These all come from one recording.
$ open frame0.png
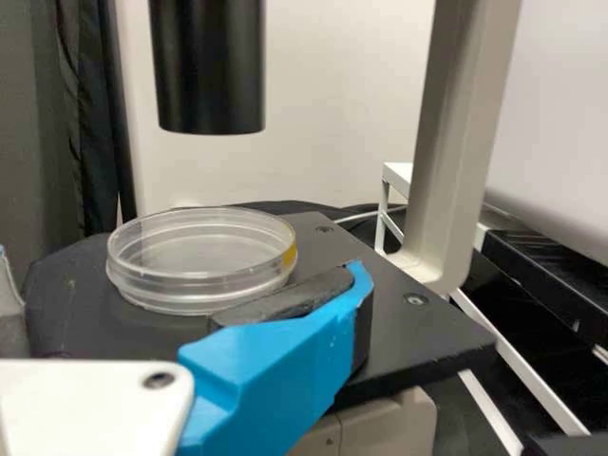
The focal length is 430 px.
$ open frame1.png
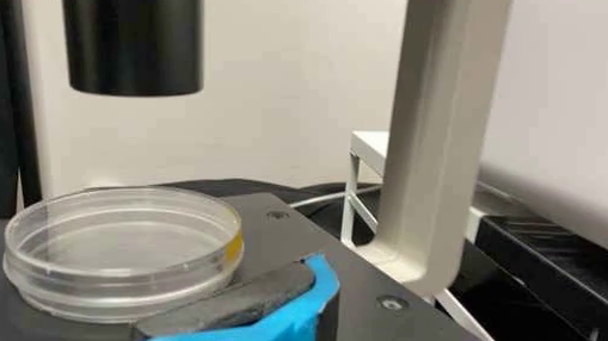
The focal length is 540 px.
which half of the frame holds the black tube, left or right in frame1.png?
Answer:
left
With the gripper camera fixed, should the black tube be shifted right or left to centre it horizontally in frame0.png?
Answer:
right
